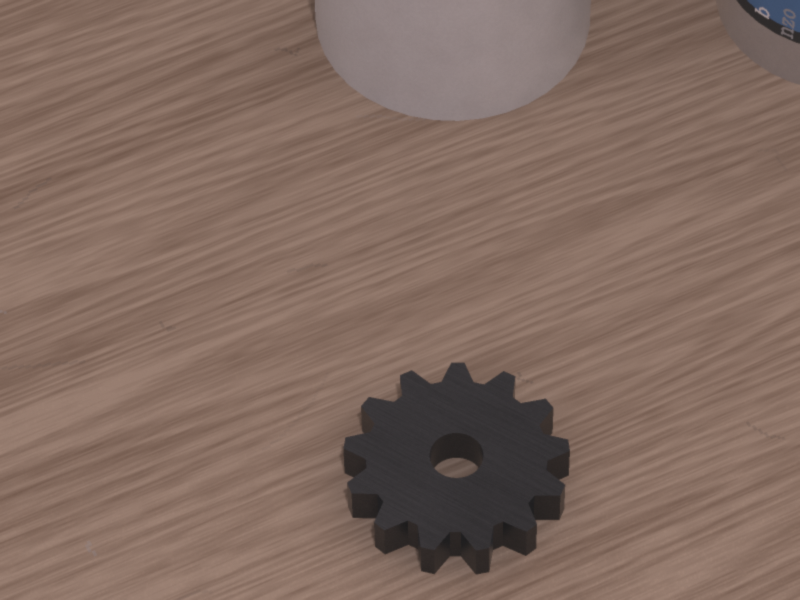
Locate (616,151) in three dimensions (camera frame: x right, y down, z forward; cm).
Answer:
(5.2, -3.6, 82.2)

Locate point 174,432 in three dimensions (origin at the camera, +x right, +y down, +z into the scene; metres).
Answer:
(-0.051, 0.030, 0.775)

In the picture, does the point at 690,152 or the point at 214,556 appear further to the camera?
the point at 690,152

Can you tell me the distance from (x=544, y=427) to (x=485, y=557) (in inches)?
1.46

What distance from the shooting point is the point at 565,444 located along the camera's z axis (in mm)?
760

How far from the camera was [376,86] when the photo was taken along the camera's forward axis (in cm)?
82.7

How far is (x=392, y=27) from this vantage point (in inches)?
31.72

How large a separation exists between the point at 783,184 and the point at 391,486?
132 mm

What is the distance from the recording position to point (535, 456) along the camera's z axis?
2.487 feet

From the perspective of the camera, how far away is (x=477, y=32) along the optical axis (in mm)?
803

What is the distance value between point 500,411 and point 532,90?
0.099 meters

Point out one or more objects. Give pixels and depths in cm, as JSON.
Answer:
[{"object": "gear", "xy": [468, 502], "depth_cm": 75.1}]

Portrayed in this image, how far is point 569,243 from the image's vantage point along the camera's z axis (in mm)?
806

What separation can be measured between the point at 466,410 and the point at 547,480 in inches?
1.02

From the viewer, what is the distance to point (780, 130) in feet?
2.708

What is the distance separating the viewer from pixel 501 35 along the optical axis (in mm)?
806

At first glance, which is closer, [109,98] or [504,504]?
[504,504]

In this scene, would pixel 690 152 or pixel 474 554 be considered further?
pixel 690 152
